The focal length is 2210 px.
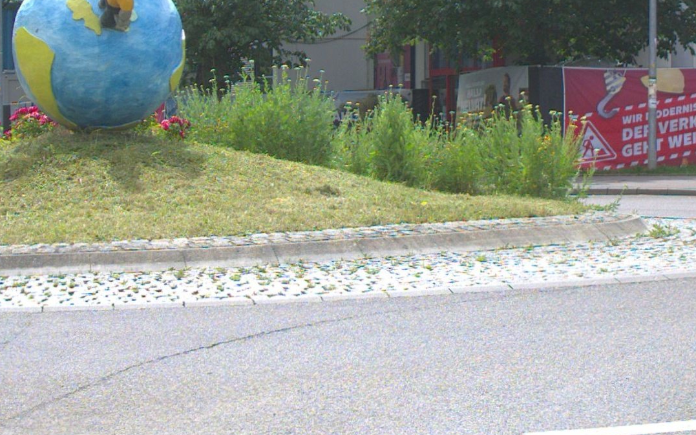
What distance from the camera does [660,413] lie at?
10.6m

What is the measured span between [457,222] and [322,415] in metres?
9.44

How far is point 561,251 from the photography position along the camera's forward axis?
63.4 ft

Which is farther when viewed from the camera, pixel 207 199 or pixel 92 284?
pixel 207 199

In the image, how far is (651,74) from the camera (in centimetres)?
4144

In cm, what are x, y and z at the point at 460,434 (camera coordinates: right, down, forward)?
(51, 99, 1022)

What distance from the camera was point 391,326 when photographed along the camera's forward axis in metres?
14.3

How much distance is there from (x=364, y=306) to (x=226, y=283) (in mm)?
1810

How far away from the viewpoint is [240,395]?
11.3 meters

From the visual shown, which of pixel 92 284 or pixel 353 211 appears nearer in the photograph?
pixel 92 284

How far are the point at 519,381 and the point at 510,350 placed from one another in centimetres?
116

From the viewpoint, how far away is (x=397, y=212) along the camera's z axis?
20.4 m

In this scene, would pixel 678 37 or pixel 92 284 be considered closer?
pixel 92 284

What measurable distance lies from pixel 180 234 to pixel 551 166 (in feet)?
23.4

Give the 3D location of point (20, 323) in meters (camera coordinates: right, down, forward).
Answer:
(-2.19, 0.70, 14.78)

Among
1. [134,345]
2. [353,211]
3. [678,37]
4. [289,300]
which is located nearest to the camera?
[134,345]

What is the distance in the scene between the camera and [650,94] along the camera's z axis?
41.4 meters

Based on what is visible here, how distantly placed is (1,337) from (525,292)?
13.6ft

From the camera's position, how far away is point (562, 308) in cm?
1523

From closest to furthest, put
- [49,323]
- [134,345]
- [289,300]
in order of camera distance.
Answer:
[134,345]
[49,323]
[289,300]

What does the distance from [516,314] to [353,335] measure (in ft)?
5.01

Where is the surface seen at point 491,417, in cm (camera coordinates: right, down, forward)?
(68, 94, 1051)

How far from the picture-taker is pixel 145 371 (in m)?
12.2
